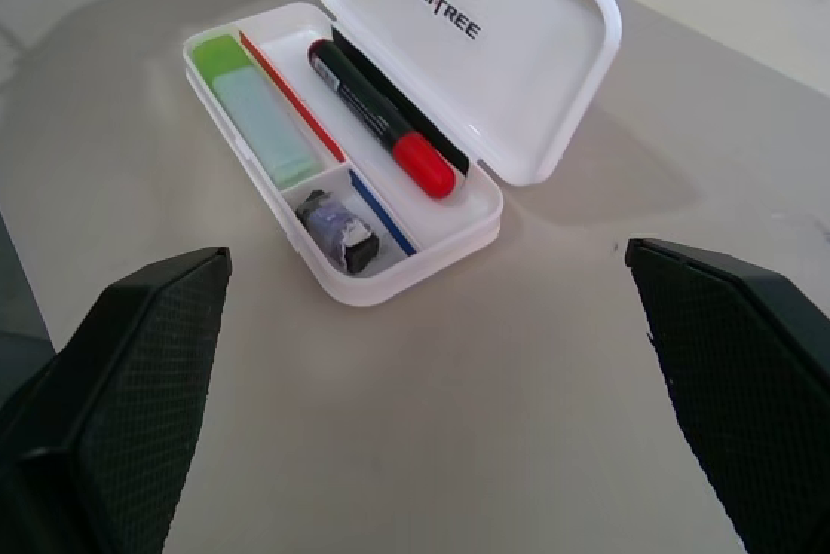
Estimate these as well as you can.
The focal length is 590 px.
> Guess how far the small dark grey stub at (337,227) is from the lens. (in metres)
0.253 m
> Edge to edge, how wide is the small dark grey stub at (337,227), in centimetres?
2.1 cm
